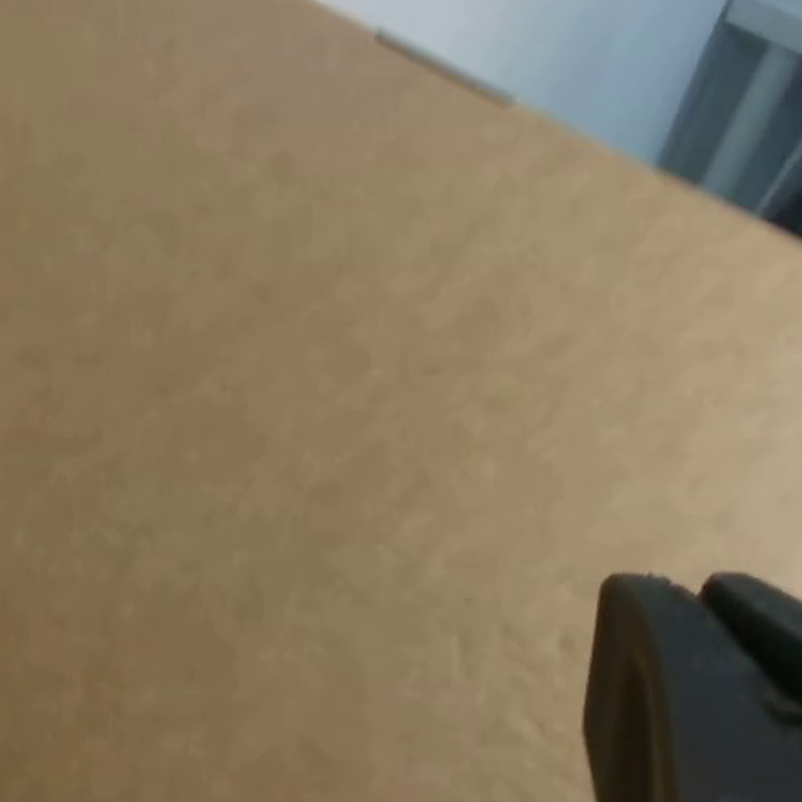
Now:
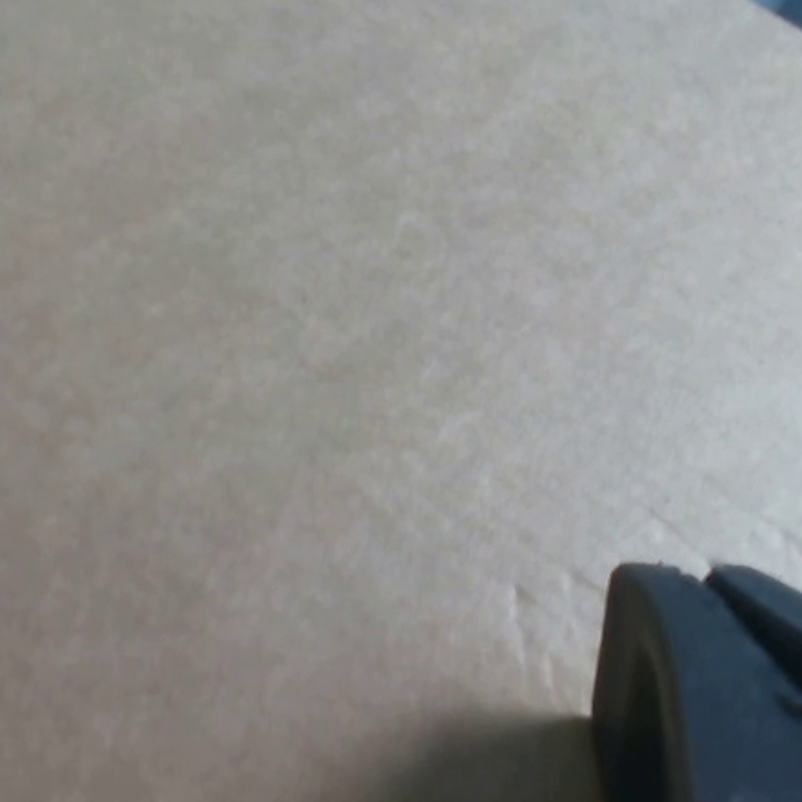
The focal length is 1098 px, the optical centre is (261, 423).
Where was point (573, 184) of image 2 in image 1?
[505, 335]
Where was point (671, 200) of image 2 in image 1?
[583, 341]
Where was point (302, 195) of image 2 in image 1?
[298, 362]
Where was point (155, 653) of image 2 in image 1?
[204, 693]
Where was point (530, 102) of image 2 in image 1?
[471, 274]
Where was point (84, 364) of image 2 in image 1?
[146, 499]
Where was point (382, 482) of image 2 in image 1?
[360, 568]
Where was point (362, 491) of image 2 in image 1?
[346, 575]
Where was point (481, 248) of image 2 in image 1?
[432, 391]
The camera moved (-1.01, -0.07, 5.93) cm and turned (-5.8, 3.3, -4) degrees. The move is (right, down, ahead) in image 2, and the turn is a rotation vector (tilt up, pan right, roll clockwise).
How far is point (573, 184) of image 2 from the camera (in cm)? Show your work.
In image 1: (505, 335)
Lens distortion: small
With the camera's turn undone = (505, 335) rotated by (5.8, -3.3, 4) degrees = (451, 239)
Shift in x = 451 − 573 = -122 px
Pixels from centre = 451 − 261 = 190 px
Depth = (focal length × move right − pixels from centre × move ahead) / shift = (1098 × (-1.01) − 190 × 5.93) / (-122) = (-1108.98 − 1126.7) / (-122) = -2235.68 / (-122) = 18.3 cm
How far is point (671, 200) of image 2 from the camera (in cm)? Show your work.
In image 1: (583, 341)
Lens distortion: small
With the camera's turn undone = (583, 341) rotated by (5.8, -3.3, 4) degrees = (527, 251)
Shift in x = 527 − 671 = -144 px
Pixels from centre = 527 − 261 = 266 px
Depth = (focal length × move right − pixels from centre × move ahead) / shift = (1098 × (-1.01) − 266 × 5.93) / (-144) = (-1108.98 − 1577.38) / (-144) = -2686.36 / (-144) = 18.7 cm
